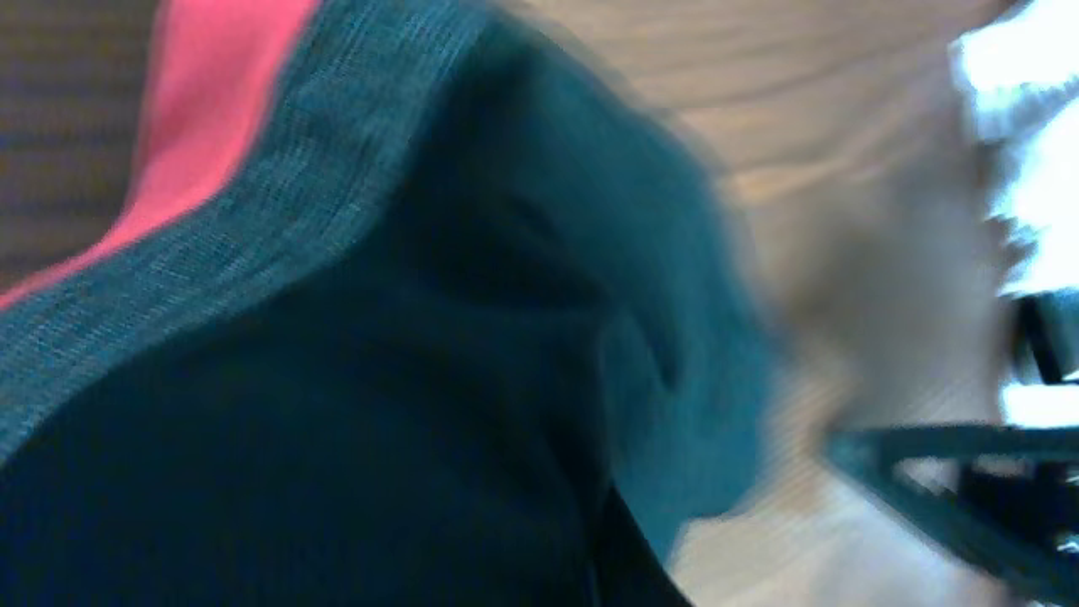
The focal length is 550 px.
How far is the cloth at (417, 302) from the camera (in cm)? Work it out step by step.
Real size ≈ 24.3 cm
Opposite edges: (12, 301), (749, 303)
Apparent size = sqrt((749 - 12)^2 + (303 - 301)^2) = 737 px
Distance from the camera = focal length * real size / apparent size = 550 * 24.3 / 737 = 18.1 cm
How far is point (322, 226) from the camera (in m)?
0.16
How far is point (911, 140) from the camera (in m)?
0.30
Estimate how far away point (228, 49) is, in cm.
14.5
